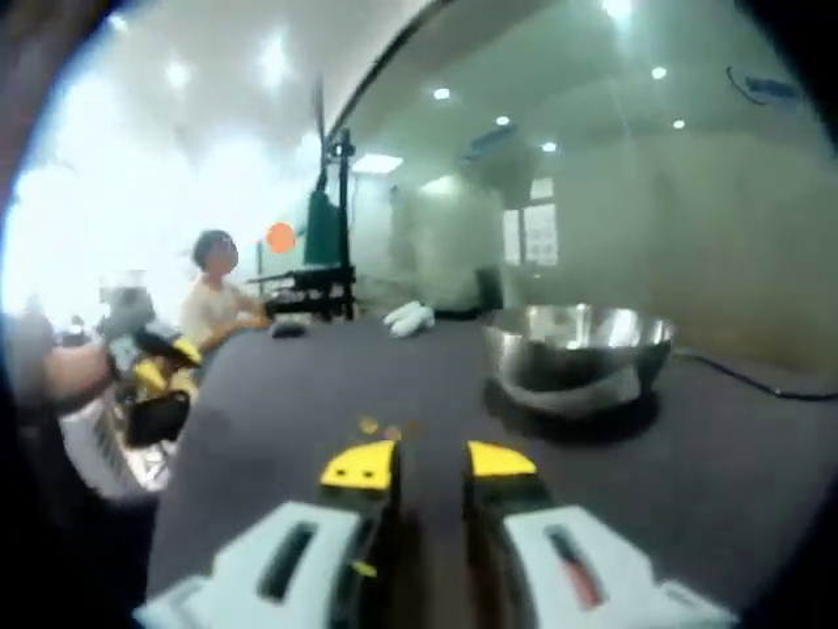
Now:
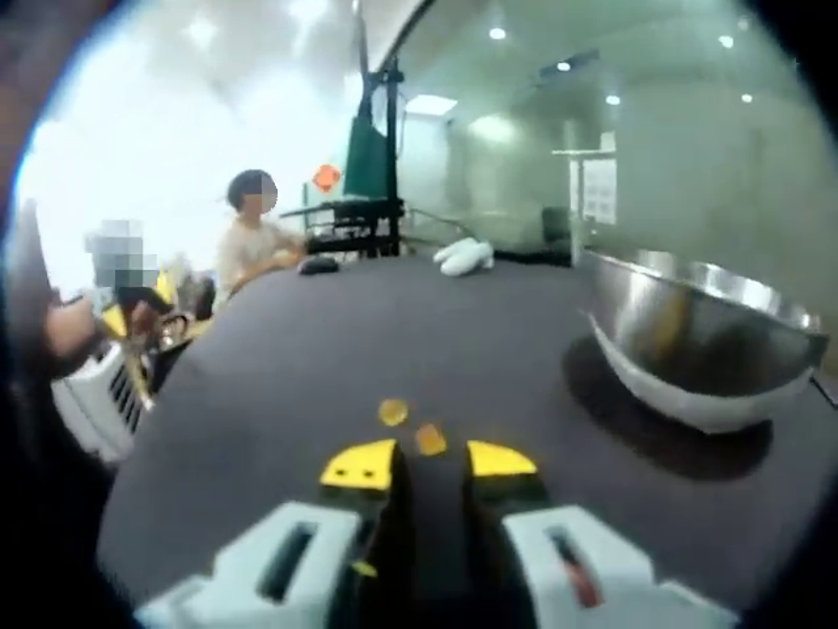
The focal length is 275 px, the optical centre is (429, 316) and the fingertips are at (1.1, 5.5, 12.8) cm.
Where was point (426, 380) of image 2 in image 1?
[386, 409]
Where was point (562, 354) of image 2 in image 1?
[479, 389]
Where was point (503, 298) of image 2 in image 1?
[443, 351]
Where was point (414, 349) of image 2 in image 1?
[375, 392]
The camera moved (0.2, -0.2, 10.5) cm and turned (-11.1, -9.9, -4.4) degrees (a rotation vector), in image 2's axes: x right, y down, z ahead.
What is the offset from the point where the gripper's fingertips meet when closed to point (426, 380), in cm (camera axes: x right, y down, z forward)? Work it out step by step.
In image 1: (386, 409)
Lens distortion: too large to triangulate
Depth by eye ≈ 18.5 cm
Right of the camera = (x - centre x) × depth / focal length = (426 - 429) × 18.5 / 275 = -0.2 cm
Down from the camera = (y - centre y) × depth / focal length = (380 - 316) × 18.5 / 275 = 4.3 cm
Offset = (right, down, depth) - fingertips = (-0.2, 4.3, 18.5) - (1.1, 5.5, 12.8) = (-1.3, -1.2, 5.7) cm
Between the fingers? no
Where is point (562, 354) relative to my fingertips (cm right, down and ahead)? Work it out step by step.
In image 1: (479, 389)
Lens distortion: too large to triangulate
Depth by eye ≈ 21.0 cm
Right of the camera ≈ 11.1 cm
Down from the camera ≈ 3.1 cm
Offset = (right, down, depth) - fingertips = (11.1, 3.1, 21.0) - (1.1, 5.5, 12.8) = (10.0, -2.4, 8.2) cm
Between the fingers? no
